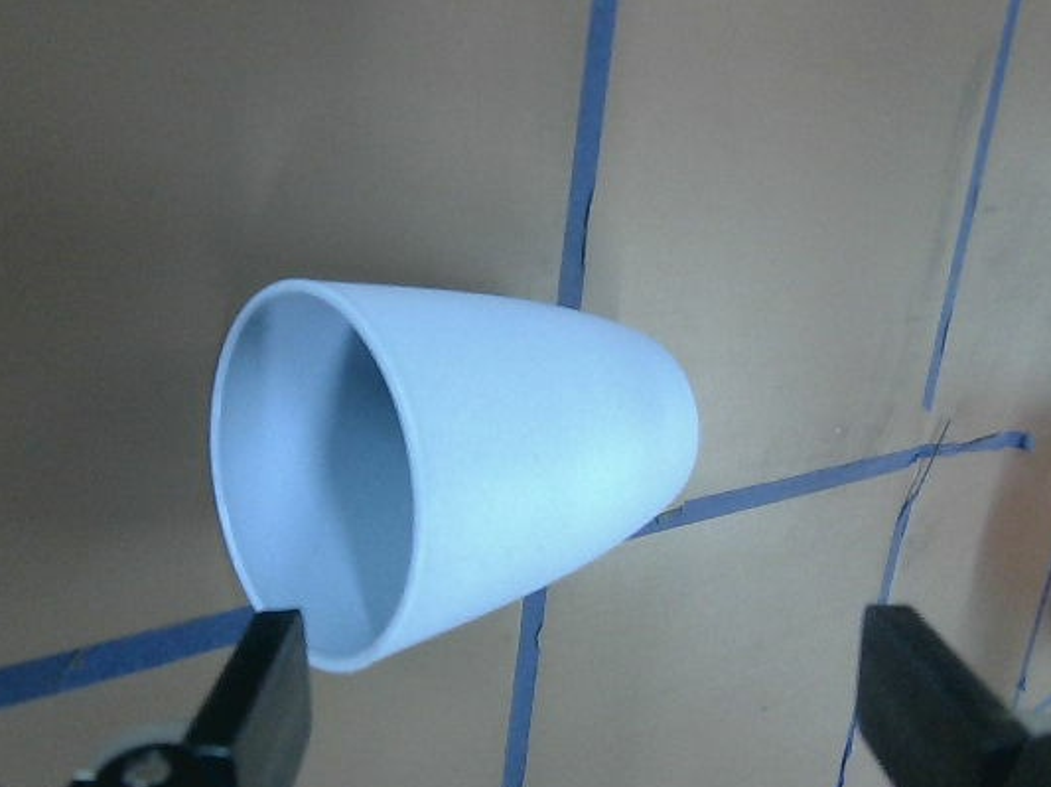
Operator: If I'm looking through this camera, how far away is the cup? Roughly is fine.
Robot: 17 centimeters from the camera.
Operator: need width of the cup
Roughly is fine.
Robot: 7 centimeters wide.
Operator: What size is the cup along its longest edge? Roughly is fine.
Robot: It comes to about 11 centimeters.
